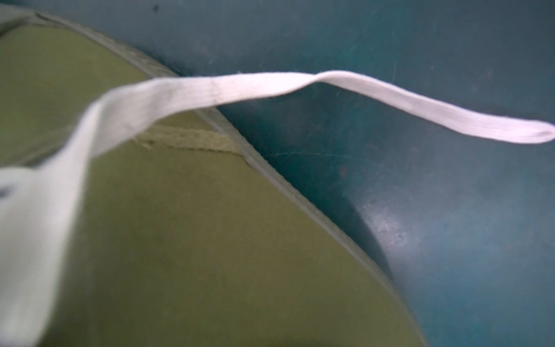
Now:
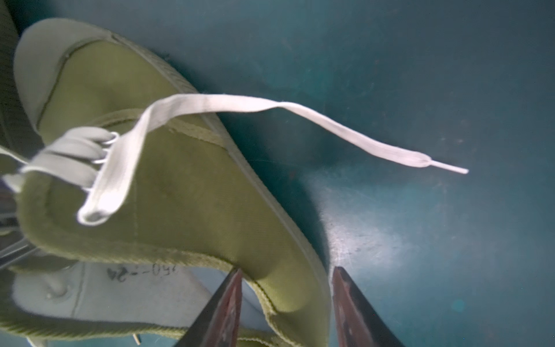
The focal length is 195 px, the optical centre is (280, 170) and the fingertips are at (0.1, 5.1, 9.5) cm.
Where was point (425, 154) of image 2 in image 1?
[548, 123]
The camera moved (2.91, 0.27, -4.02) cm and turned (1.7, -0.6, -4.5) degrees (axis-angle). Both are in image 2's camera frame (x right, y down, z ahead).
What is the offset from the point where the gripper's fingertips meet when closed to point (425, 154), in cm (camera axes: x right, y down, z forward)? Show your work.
Match in image 1: (548, 123)
Lens distortion: small
With the camera's turn undone = (548, 123) rotated by (-1.7, 0.6, 4.5) degrees = (555, 150)
Shift in x = 555 − 425 = 130 px
Pixels from centre = 555 − 280 = 275 px
Depth = (focal length × move right − pixels from centre × move ahead) / shift = (195 × 2.91 − 275 × (-4.02)) / 130 = (567.45 − (-1105.5)) / 130 = 1672.95 / 130 = 12.9 cm
Right of the camera = (x − centre x) × depth / focal length = (425 − 280) × 12.9 / 195 = 9.6 cm
Down from the camera = (y − centre y) × depth / focal length = (154 − 170) × 12.9 / 195 = -1.1 cm
From the fingertips = (right, down, depth) − fingertips = (9.6, -1.1, 12.9) − (0.1, 5.1, 9.5) = (9.5, -6.2, 3.4) cm
Is that point where the fingertips would close? no
